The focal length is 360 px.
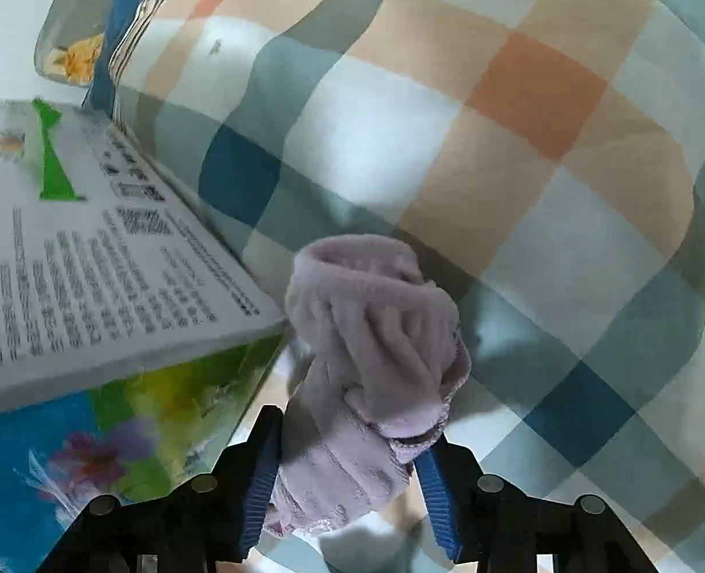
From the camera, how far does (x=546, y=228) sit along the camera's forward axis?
85 mm

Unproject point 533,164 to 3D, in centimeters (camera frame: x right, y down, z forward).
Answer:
(5.0, -3.5, 8.5)

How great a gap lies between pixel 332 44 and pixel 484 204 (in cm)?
8.0

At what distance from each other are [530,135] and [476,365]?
2.69 inches

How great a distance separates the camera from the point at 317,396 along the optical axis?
3.59 inches

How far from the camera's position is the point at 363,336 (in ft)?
0.27

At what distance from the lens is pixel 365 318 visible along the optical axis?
0.08m

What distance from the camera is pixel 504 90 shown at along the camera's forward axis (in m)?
0.09

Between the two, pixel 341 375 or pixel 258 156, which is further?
pixel 258 156

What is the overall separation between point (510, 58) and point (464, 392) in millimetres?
103

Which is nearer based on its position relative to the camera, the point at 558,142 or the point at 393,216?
the point at 558,142

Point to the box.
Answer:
(61, 290)

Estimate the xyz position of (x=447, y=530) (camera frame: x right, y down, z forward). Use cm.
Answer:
(2.2, 5.3, 6.3)

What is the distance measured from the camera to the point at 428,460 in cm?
8.5

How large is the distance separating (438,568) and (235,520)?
92mm

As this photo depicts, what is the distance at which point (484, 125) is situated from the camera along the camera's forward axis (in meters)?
0.09

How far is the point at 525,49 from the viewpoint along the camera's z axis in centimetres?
8.1

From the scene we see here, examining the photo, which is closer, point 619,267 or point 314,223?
point 619,267
